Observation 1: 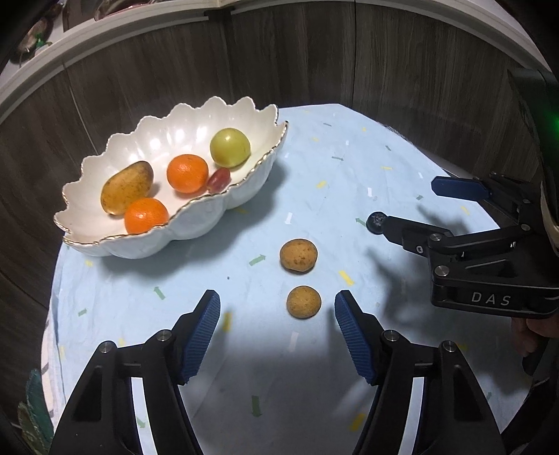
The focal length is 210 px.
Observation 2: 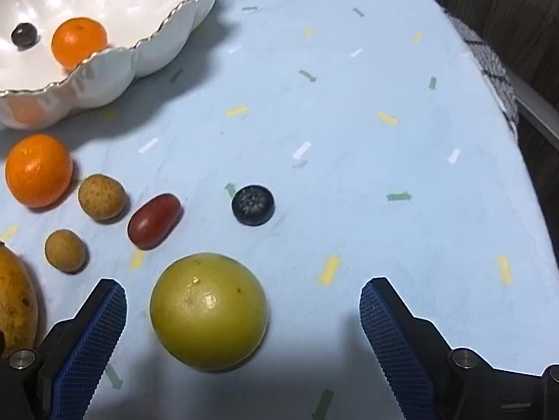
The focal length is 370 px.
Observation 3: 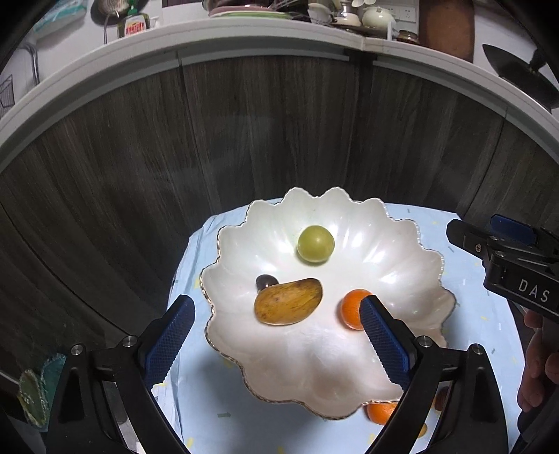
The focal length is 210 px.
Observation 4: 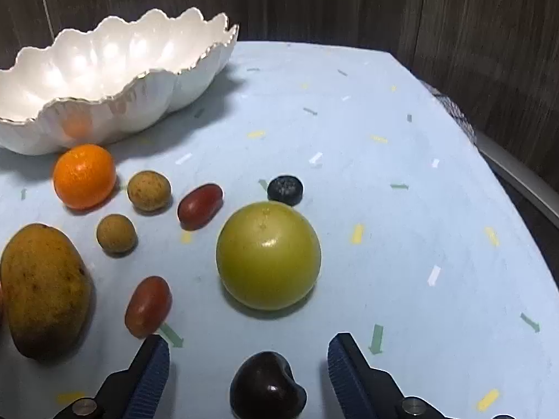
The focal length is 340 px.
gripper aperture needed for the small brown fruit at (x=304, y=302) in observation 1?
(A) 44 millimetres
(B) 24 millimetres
B
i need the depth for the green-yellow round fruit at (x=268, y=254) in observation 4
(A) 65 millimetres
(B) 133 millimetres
B
